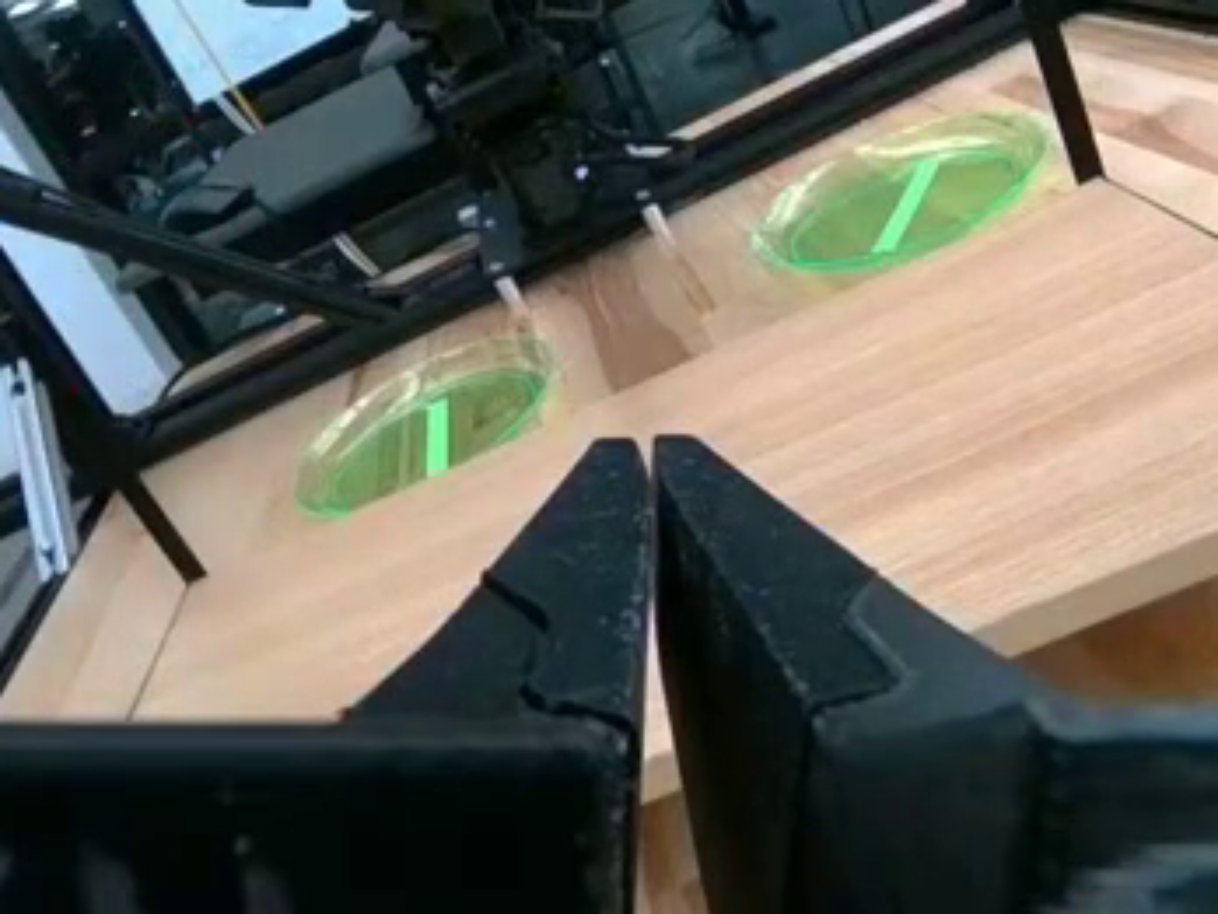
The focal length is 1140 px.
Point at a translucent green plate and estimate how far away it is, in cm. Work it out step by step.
Position in the image: (460, 404)
Edges: (303, 477), (550, 362)
Apparent size = √((550 − 303)² + (477 − 362)²) = 272 px
True size ≈ 15.5 cm
Distance from the camera = focal length × true size ÷ apparent size = 1140 × 15.5 ÷ 272 = 65.0 cm
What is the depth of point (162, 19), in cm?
330.2
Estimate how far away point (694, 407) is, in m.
0.412
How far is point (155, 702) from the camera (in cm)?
41.1
